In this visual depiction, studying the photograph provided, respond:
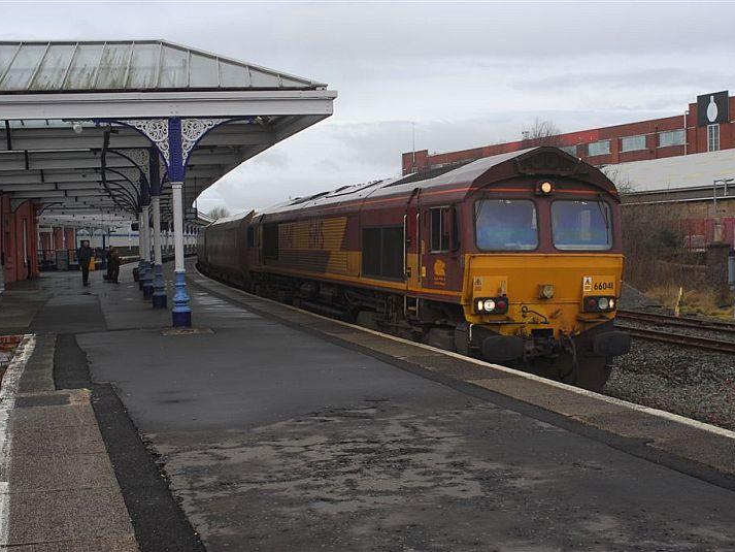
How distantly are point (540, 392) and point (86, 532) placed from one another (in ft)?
17.7

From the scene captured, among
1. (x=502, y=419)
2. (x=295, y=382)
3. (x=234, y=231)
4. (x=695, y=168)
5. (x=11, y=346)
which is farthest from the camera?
(x=695, y=168)

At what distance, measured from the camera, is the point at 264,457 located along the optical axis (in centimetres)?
646

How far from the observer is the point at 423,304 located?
1266 cm

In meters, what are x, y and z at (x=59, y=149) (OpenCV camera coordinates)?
(-7.44, -3.06, 20.03)

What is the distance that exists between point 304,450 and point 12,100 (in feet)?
37.8

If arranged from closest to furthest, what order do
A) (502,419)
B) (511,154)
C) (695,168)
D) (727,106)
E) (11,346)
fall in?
1. (502,419)
2. (511,154)
3. (11,346)
4. (695,168)
5. (727,106)

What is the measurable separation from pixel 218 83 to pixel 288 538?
12763 millimetres

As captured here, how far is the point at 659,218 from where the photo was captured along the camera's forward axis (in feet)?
139

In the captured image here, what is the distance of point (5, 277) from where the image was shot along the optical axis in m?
34.6

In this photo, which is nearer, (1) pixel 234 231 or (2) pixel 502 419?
(2) pixel 502 419

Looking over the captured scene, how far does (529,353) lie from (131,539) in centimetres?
749

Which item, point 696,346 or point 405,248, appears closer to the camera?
point 405,248

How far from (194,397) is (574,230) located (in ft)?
19.3

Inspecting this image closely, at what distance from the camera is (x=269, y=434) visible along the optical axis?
7195 millimetres

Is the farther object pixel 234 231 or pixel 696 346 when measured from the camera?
pixel 234 231

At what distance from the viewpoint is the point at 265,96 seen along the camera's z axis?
1586 centimetres

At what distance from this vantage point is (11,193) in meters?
32.7

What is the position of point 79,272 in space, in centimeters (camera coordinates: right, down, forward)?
(-1677, -18, 4839)

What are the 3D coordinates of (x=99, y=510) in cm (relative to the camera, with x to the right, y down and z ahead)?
(-169, 147, 522)

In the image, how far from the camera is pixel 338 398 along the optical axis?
8729 millimetres

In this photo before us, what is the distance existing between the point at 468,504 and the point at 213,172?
2198 centimetres

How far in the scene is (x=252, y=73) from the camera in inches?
651
